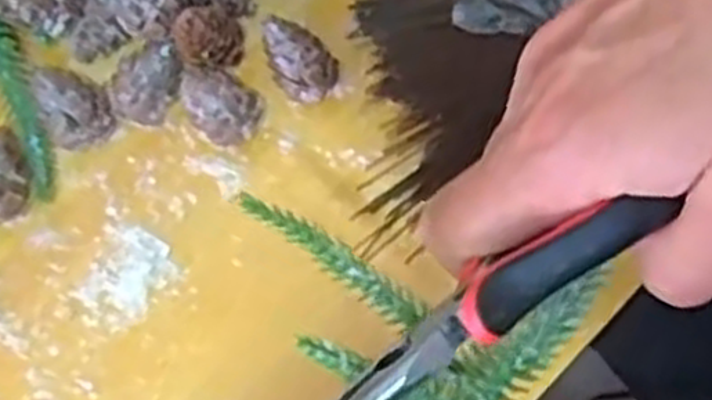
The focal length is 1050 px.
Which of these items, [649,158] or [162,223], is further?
[162,223]

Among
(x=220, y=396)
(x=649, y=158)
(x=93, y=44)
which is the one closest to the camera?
(x=649, y=158)

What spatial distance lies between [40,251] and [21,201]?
0.019 meters

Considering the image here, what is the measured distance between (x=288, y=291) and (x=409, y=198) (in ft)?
0.182

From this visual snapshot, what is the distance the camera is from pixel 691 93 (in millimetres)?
193

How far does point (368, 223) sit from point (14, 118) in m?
0.136

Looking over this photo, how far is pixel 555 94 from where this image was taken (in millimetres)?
217

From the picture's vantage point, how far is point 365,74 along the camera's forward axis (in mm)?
400

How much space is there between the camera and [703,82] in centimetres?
19.2

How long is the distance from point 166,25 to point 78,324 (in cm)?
11.1

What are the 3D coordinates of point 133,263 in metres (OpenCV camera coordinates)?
(-0.079, 0.023, 0.378)

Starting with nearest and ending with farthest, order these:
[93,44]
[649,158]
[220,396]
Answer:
[649,158]
[220,396]
[93,44]

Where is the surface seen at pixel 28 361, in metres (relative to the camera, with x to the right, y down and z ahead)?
(-0.113, 0.056, 0.368)

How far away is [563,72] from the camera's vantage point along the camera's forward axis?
8.55 inches

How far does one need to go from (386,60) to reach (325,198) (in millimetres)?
59

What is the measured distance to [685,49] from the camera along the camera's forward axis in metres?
0.195

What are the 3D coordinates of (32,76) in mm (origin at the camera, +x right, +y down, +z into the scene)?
(-118, -45, 390)

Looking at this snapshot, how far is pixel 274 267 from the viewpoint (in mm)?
373

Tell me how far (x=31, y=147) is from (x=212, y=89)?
0.235ft

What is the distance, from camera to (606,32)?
0.212 metres

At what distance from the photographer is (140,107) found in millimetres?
385

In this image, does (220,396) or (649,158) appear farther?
(220,396)

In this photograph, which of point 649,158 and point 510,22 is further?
point 510,22
